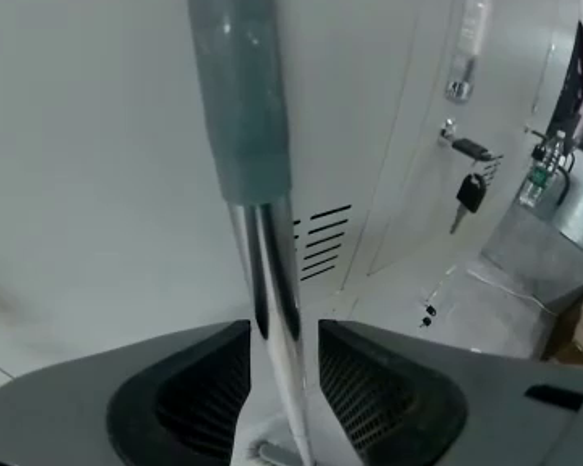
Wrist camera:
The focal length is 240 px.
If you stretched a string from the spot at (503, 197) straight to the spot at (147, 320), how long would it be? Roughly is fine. Roughly 580 mm
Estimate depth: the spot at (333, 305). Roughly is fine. Roughly 220 mm
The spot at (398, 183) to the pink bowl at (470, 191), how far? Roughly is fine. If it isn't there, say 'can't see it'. can't see it
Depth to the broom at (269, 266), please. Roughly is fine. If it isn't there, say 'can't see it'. can't see it
